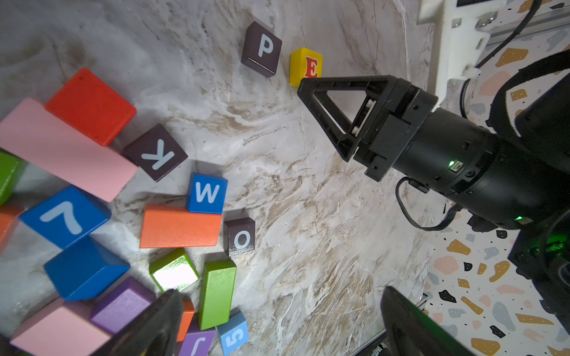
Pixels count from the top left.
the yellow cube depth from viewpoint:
19.7 cm
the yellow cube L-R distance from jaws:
2.4 cm to the right
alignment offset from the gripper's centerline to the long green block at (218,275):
6.1 cm to the left and 7.3 cm down
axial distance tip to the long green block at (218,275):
7.4 cm
